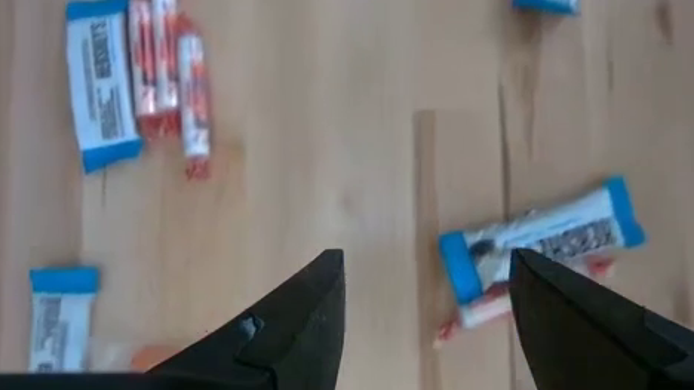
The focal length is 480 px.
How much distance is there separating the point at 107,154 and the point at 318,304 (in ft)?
0.72

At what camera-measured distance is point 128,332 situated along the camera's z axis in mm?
259

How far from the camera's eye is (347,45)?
0.822ft

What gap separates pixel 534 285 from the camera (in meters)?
0.09

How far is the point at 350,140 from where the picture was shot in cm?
24.7

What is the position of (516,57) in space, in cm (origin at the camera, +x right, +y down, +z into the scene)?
(8.6, -6.9, 23.6)

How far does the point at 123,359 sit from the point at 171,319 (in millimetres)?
32

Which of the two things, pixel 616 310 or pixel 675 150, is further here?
pixel 675 150

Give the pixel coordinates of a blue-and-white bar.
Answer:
[542,242]

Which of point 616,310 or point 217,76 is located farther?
point 217,76

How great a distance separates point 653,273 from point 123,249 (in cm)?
26.6

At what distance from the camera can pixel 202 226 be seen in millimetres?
257

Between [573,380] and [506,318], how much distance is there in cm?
16.0

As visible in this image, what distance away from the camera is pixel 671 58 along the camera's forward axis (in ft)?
0.73

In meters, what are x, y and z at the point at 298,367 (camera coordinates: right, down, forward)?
(-0.006, 0.023, 0.067)

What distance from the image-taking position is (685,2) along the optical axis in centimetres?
22.3

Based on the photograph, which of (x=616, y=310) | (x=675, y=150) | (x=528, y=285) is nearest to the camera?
(x=616, y=310)

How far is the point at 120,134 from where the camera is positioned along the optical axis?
259 mm
